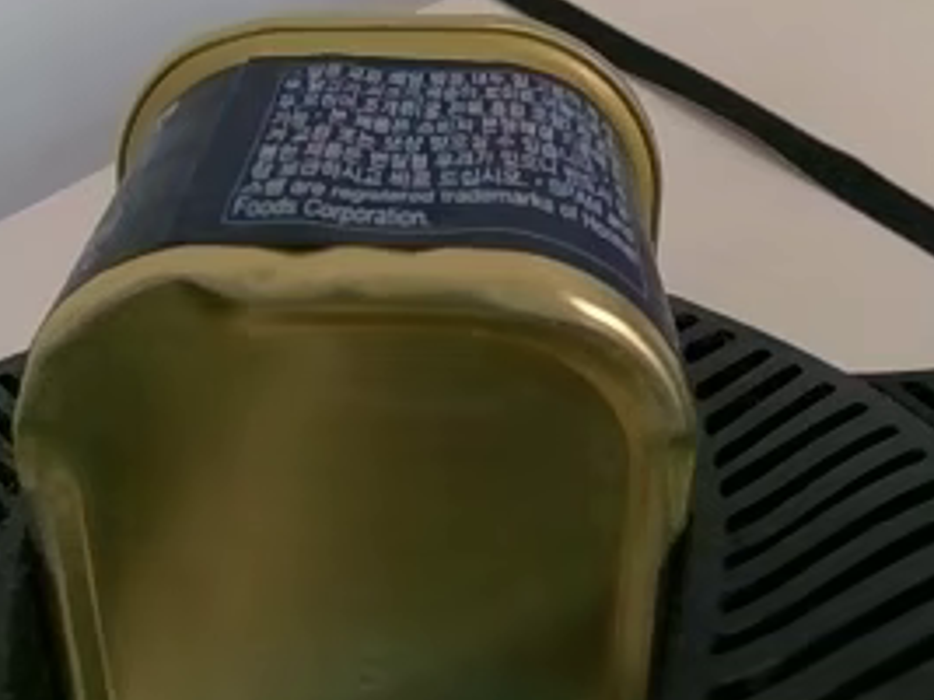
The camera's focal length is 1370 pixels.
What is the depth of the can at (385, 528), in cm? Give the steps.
Real span ≈ 4.7 cm
Endpoints: (51, 577), (688, 485)
Span in the image = sqrt((688 - 51)^2 + (577 - 485)^2) = 644 px
Distance = focal length * real span / span in the image = 1370 * 4.7 / 644 = 10.0 cm
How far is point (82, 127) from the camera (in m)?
0.574
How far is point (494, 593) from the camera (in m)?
0.102
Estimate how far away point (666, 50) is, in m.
0.587
